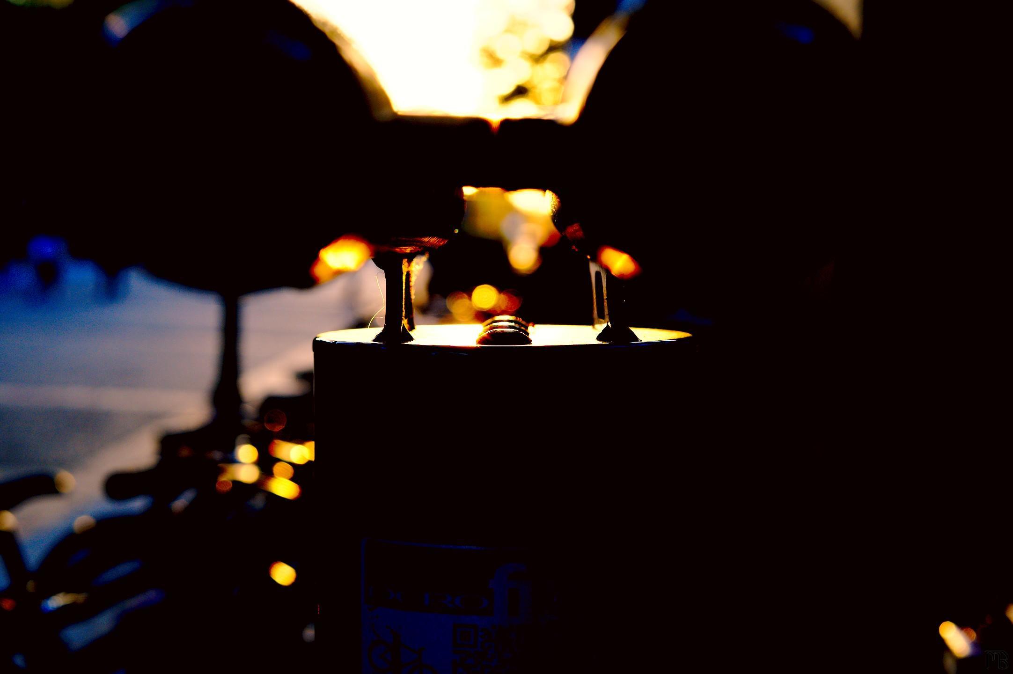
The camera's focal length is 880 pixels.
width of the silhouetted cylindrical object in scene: 11.5 cm.
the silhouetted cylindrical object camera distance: 22.5 cm.
